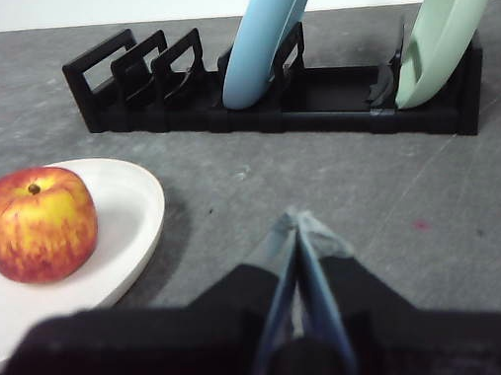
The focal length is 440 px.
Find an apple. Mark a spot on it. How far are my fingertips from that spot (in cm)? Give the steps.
Where the fingertips would meet: at (298, 222), depth ≈ 13.4 cm
Apple: at (37, 216), depth ≈ 27.7 cm
Ahead = object depth − fingertip depth = 27.7 − 13.4 = 14.3 cm
Right of the fingertips ≈ -16.1 cm
Down from the fingertips ≈ 2.4 cm
Total distance = √(ahead² + right² + down²) = √(14.3² + (-16.1)² + 2.4²) = 21.7 cm
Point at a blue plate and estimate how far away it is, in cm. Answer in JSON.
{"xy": [276, 7], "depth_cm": 35.8}
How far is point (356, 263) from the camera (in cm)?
9.9
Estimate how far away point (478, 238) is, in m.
0.29
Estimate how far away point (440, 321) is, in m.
0.06
